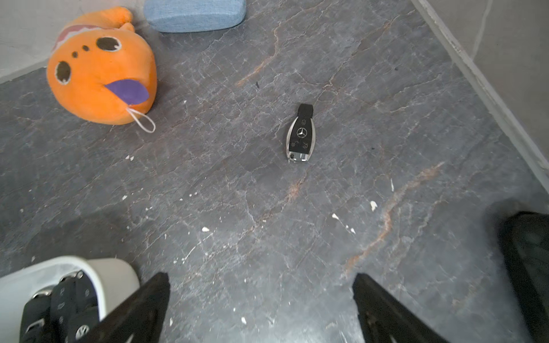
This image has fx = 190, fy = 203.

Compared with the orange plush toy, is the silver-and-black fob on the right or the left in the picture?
right
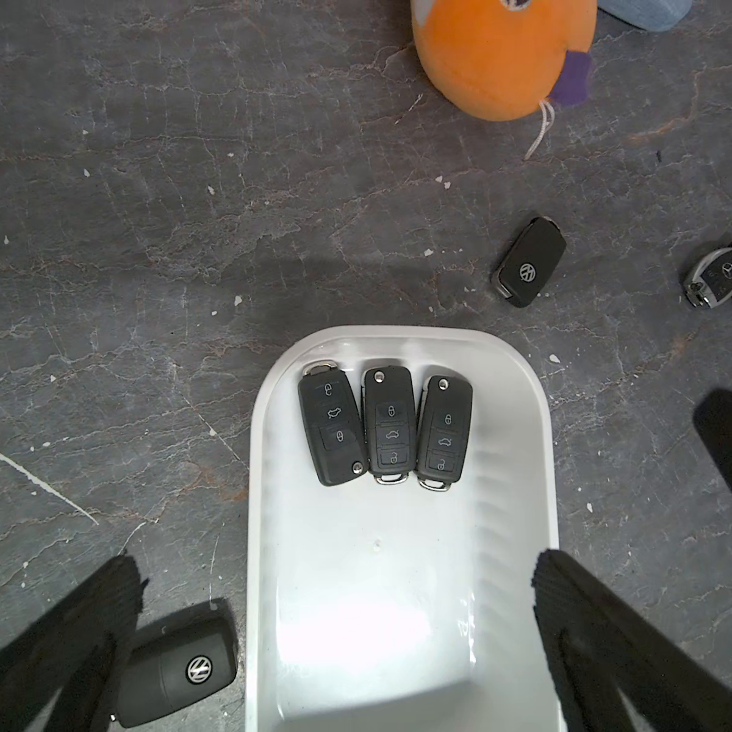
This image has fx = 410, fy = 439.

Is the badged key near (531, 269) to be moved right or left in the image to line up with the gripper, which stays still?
left
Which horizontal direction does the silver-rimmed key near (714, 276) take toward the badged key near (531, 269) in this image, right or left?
left
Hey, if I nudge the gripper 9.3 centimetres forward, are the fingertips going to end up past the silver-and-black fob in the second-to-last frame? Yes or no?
no
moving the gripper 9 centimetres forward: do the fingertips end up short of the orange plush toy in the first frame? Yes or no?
yes
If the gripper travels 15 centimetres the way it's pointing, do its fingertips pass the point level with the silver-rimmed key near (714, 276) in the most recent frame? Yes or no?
no
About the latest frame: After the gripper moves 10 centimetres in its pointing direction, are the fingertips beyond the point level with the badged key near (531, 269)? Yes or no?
no
